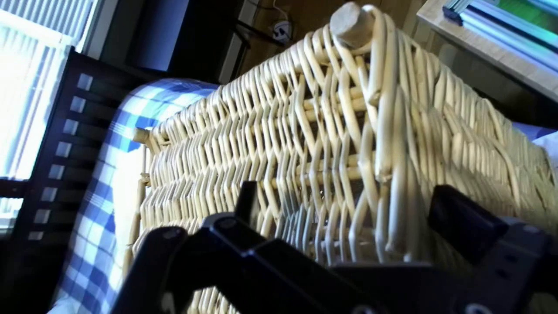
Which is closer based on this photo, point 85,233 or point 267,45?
point 85,233

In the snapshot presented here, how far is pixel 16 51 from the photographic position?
4.051 feet

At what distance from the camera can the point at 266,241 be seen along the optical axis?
0.098 meters

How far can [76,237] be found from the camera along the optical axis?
1.389m

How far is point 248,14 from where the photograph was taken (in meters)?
2.021

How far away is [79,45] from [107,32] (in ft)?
0.454

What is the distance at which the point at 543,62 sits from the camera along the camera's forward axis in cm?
50.3

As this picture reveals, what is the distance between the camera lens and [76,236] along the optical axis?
139.2 cm

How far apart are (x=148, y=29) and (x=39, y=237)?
3.418ft

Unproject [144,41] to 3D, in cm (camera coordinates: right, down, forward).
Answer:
(-62.5, -53.5, 146.1)

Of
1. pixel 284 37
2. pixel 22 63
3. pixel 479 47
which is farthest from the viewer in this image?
pixel 284 37

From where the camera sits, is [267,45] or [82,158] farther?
[267,45]

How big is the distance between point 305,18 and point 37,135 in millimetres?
1420

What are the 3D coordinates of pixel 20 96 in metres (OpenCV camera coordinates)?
(-1.039, -0.246, 1.277)

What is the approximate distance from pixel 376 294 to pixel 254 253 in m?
0.035

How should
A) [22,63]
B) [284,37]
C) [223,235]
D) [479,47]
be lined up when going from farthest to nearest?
1. [284,37]
2. [22,63]
3. [479,47]
4. [223,235]

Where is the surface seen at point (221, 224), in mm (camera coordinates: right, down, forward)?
(-21, 23, 113)

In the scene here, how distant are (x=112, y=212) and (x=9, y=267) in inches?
20.51

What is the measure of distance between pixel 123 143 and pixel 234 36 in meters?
1.000

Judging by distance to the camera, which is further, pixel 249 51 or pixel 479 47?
pixel 249 51

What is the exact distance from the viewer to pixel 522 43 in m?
0.519

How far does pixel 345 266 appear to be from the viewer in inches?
3.79

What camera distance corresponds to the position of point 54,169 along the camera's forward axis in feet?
4.564
